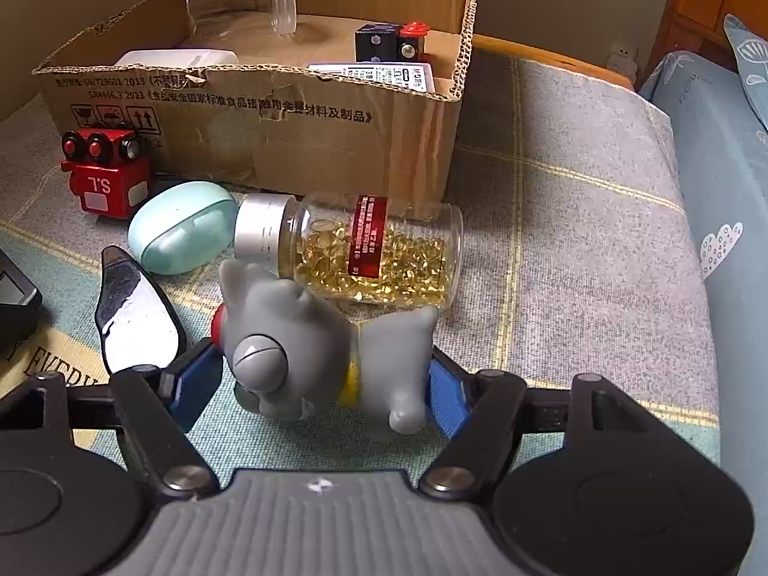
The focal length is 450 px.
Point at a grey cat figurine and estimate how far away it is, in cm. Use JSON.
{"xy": [296, 357], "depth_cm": 11.9}
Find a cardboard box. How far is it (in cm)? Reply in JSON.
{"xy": [267, 122], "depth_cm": 20.8}
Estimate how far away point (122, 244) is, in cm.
23.2
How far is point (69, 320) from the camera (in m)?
0.201
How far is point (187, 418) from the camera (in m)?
0.107
